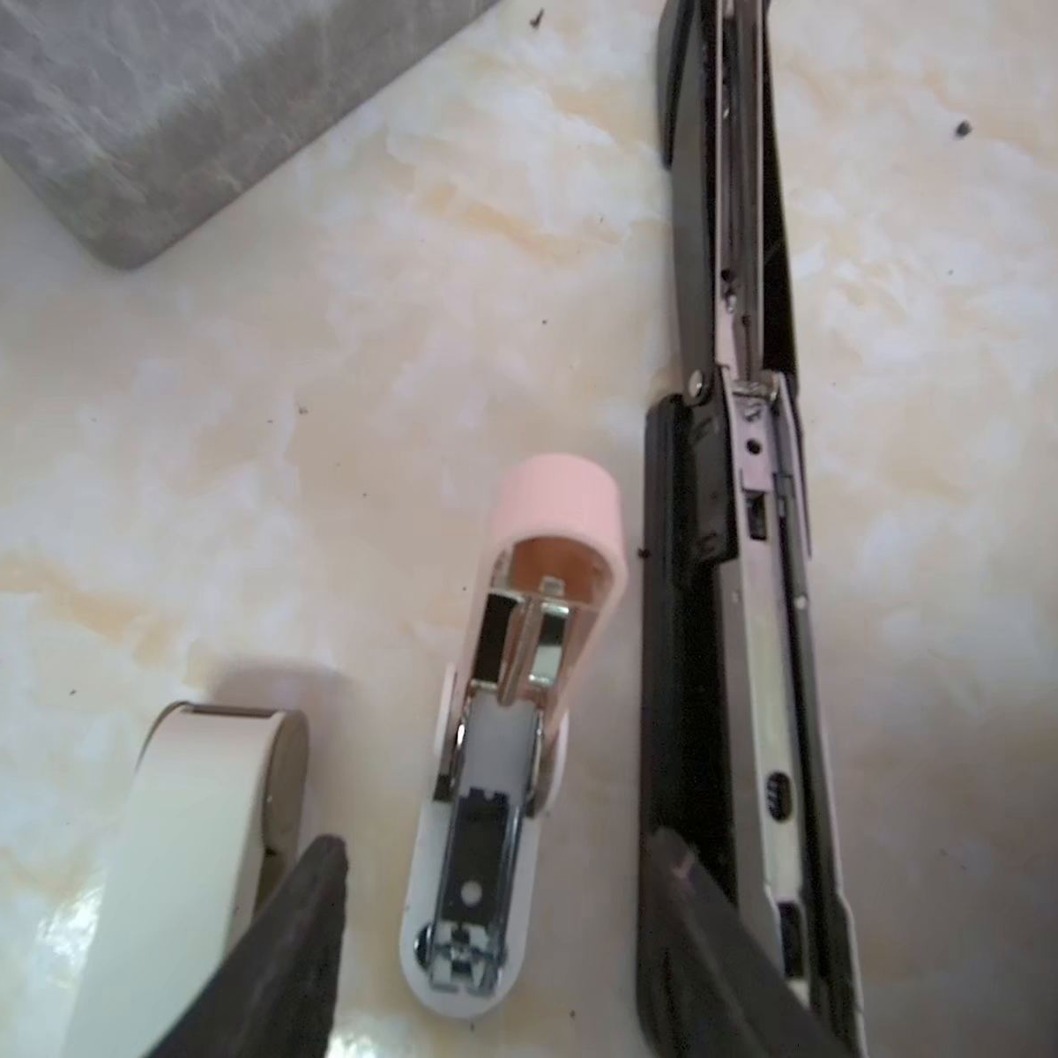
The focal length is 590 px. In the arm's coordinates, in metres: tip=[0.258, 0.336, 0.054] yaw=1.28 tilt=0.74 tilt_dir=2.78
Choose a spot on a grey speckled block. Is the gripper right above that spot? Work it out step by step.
Grey speckled block: at (141, 104)
Going straight down, the gripper lands at: (476, 829)
Offset right in the picture ≈ -0.078 m
Offset up in the picture ≈ 0.149 m
Picture right, in the arm's axes = (cos(yaw), sin(yaw)) = (cos(1.28), sin(1.28)) = (0.287, 0.958)
Picture up, in the arm's axes = (-sin(yaw), cos(yaw)) = (-0.958, 0.287)
Move = offset right * picture right + offset up * picture up = -0.078 * (0.287, 0.958) + 0.149 * (-0.958, 0.287) = (-0.165, -0.032) m
Goal = tip + move = (0.258, 0.336) + (-0.165, -0.032) = (0.093, 0.304) m
Length of the move = sqrt((-0.165)^2 + (-0.032)^2) = 0.168 m
Lined up (within 0.02 m)? 0.168 >= 0.02, so no
